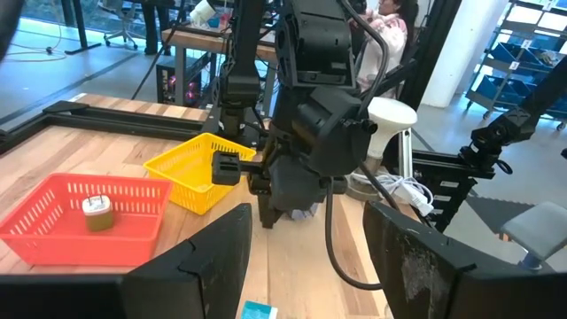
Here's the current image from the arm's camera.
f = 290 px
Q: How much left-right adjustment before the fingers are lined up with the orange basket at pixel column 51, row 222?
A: 12.0 inches left
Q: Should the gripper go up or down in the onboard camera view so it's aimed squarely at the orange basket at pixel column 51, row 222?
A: down
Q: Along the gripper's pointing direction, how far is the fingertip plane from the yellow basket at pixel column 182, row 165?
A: 14.3 inches
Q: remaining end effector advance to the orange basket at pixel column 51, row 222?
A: 8.4 inches
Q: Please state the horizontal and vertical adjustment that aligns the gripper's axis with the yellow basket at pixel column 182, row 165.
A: 7.4 inches left, 4.6 inches down
